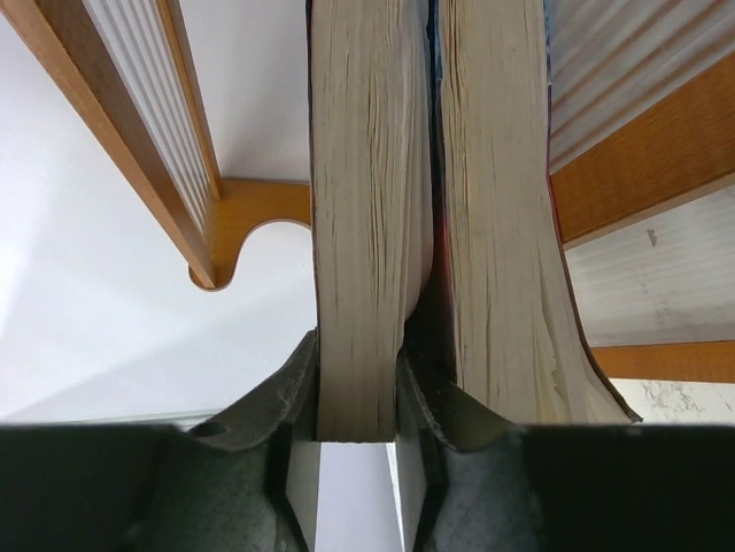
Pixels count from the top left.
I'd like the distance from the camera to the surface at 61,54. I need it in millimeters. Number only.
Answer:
115
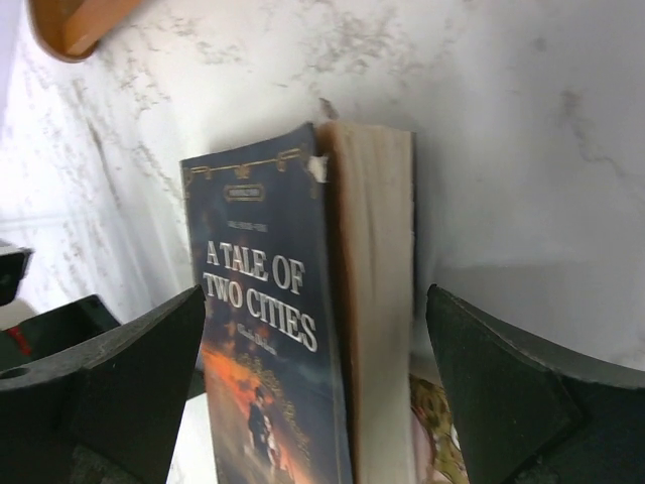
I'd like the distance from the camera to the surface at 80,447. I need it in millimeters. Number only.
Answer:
73
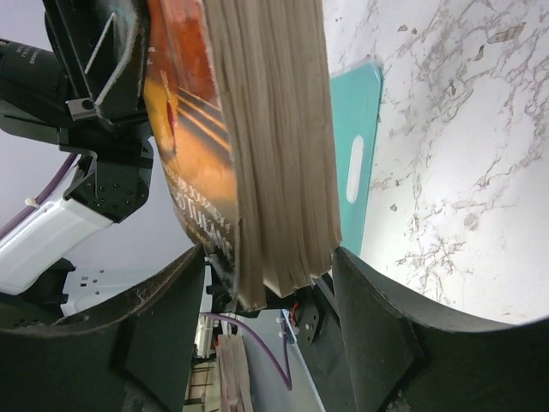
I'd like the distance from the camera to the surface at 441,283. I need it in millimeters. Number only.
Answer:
277
